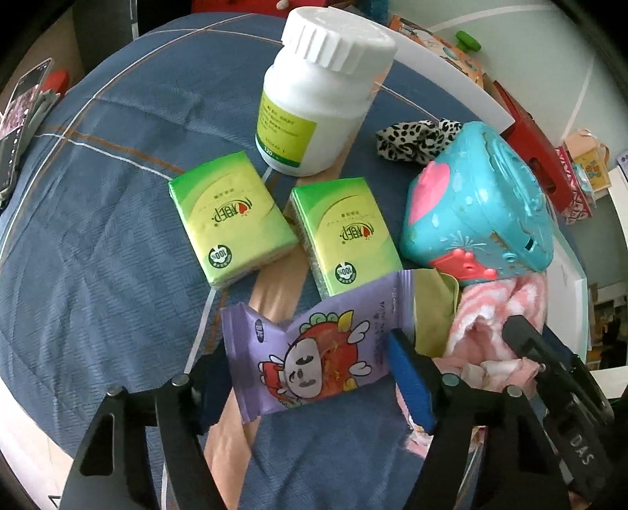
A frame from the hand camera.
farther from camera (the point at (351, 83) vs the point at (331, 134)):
point at (331, 134)
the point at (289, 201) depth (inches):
5.2
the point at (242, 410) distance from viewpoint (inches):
3.8
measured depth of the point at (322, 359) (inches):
3.8
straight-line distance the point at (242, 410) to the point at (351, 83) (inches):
6.1
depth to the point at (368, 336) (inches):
4.2
